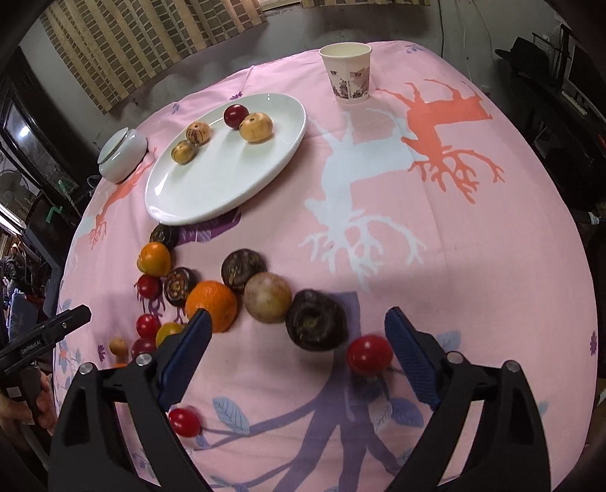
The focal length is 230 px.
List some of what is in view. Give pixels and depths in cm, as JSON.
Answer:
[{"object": "dark brown fruit", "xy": [316, 320], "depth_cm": 16.3}, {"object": "white plate", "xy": [197, 197], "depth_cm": 28.5}, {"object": "pale lidded bowl", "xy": [121, 153], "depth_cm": 37.1}, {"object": "paper cup", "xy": [347, 72], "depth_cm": 24.0}, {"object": "red fruit", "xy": [369, 355], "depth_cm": 13.9}]

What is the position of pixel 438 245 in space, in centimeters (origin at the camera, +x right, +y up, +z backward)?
(11.8, 0.2, -17.3)

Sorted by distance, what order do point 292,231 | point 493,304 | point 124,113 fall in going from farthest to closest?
point 124,113, point 292,231, point 493,304

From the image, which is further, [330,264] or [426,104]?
[426,104]

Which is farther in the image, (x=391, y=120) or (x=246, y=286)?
(x=391, y=120)

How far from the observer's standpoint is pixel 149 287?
227 millimetres

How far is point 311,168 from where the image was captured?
255 millimetres

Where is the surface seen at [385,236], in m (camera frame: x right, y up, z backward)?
(0.074, 0.010, -0.193)

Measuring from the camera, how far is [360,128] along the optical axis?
260 mm

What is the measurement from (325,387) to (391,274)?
10.5 centimetres

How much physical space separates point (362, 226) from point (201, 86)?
3.640 feet

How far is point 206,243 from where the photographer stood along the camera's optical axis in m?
0.249

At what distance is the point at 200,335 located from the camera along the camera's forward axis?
0.313ft

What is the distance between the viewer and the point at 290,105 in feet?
0.948

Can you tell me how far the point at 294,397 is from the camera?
0.160 m

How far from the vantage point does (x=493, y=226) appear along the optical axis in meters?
0.159

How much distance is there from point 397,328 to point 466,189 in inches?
6.77

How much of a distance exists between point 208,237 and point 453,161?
0.284 metres
